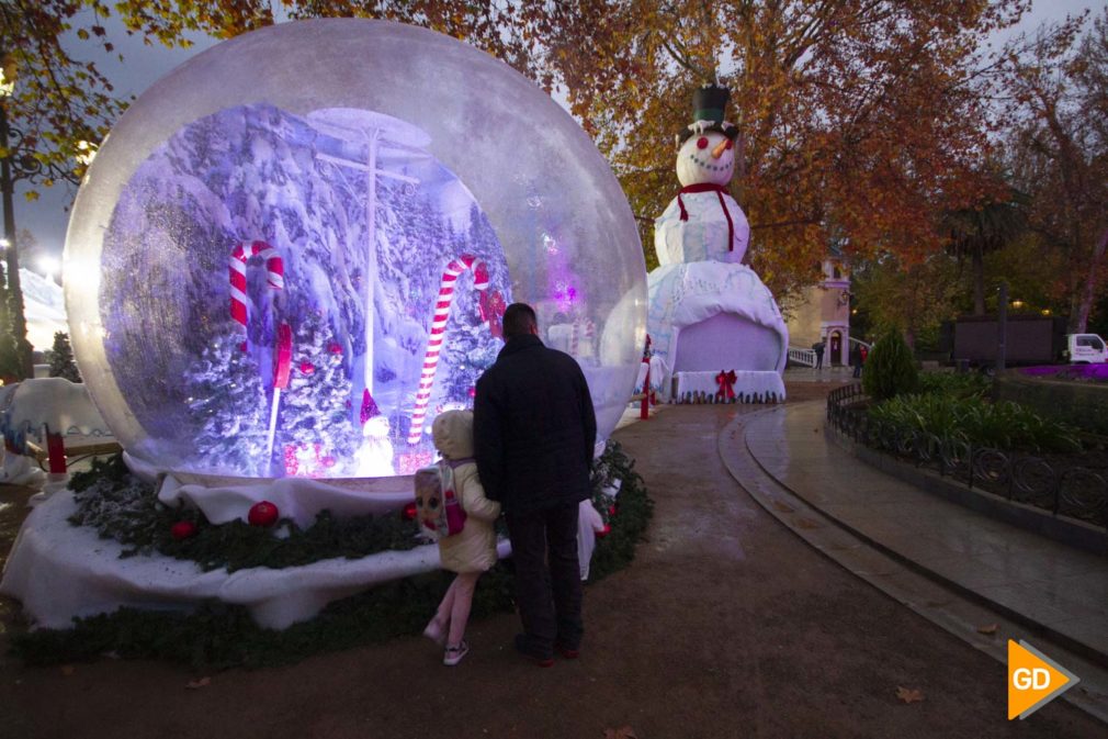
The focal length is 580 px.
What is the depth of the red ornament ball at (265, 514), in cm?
385.0
